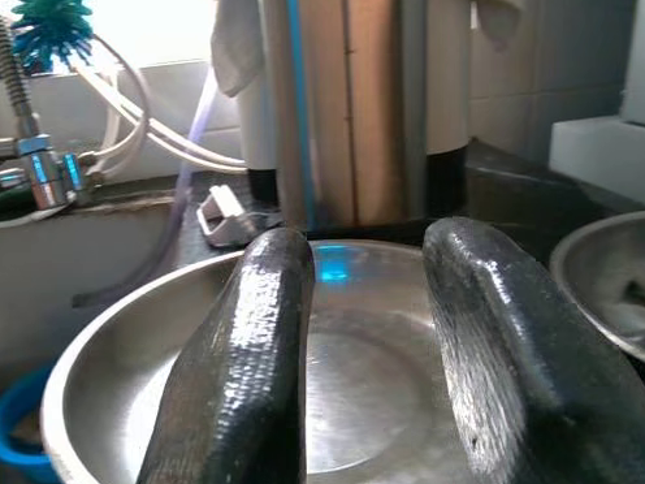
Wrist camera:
Query: What depth would a depth sensor at the camera report for the surface at 239,281?
Result: I'd say 73 mm.
Query: Which of these two is further from the camera: the surface at 428,56, the surface at 324,475?
Result: The surface at 428,56 is deeper.
Query: distance from camera to the surface at 489,37?
Result: The surface at 489,37 sits about 441 mm away.
Query: Now find how far the surface at 239,281 is from the surface at 428,56.
Result: Around 292 mm.
Query: which is deeper the surface at 397,397 or the surface at 580,268
Result: It's the surface at 580,268.
Query: Between the surface at 397,397 and the surface at 489,37, how far is it?
Result: Best guess: 349 mm.
Query: How far back from the lens is the surface at 232,80?
Result: Depth: 396 mm.
Query: how far away is the surface at 324,475 from the surface at 580,268
Result: Roughly 162 mm.
